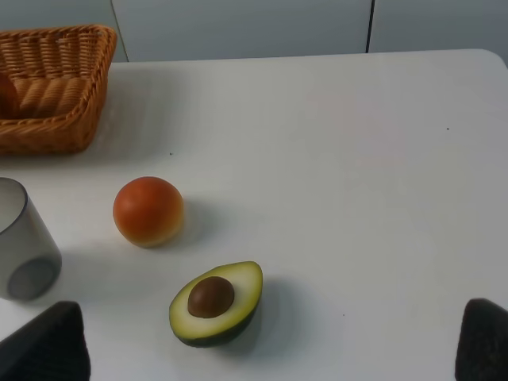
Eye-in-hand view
Looking down from my wrist, is the orange-red fruit at pixel column 148, row 204 off to my left? -> Yes.
Tell me how to nudge the arm so it's aiming right at the halved avocado at pixel column 202, row 332. [centimeters] Digits only. Use signs: + is right and up. -> -3.6, -15.8
Is the gripper going to be short of the halved avocado at pixel column 202, row 332 even after moving 40 cm in the direction it points? -> No.
What's the depth to the orange-red fruit at pixel column 148, row 204, in centimeters? Digits only. -> 42.2
